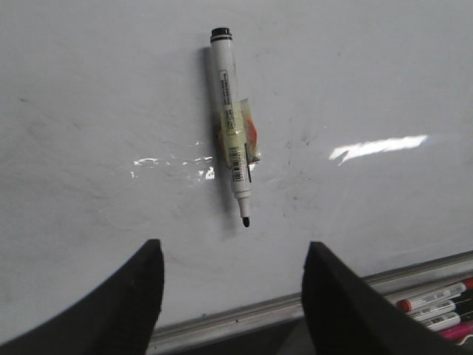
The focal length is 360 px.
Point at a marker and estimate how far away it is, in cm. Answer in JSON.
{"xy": [232, 121], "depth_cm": 24.4}
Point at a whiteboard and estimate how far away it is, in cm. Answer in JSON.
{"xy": [357, 86], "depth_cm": 29.1}
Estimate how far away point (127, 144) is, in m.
0.233
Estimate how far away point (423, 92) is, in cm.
31.4
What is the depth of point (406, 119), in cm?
30.9
